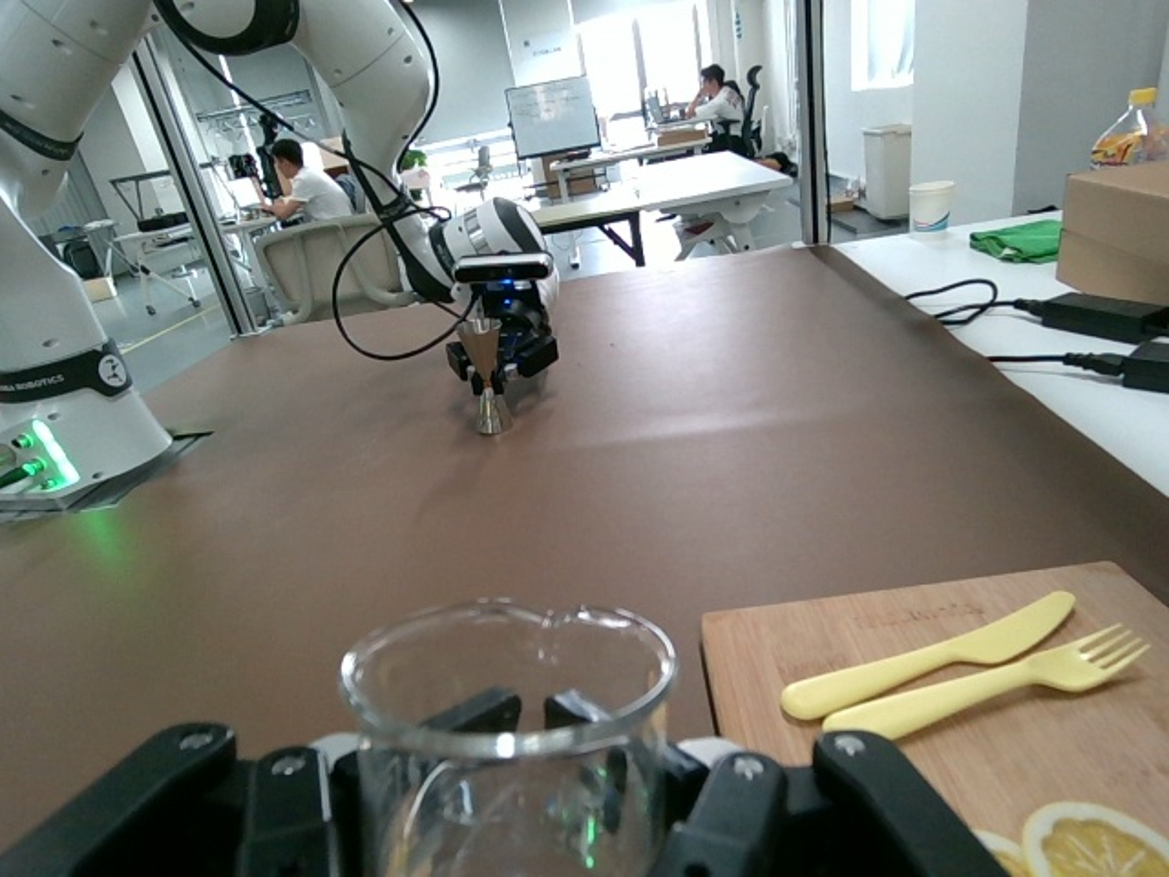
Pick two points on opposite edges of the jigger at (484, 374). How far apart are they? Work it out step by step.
Real size ≈ 12.4 cm
Opposite edges: (478, 318), (492, 434)
Apparent size = √((492 − 478)² + (434 − 318)²) = 117 px
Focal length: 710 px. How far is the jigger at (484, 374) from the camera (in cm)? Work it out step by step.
Depth = focal length × real size / apparent size = 710 × 12.4 / 117 = 75.2 cm
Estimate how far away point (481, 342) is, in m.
0.74
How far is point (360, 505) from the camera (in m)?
0.66
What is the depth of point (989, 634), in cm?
35.8
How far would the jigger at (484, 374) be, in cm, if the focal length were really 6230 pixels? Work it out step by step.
Depth = focal length × real size / apparent size = 6230 × 12.4 / 117 = 660.3 cm
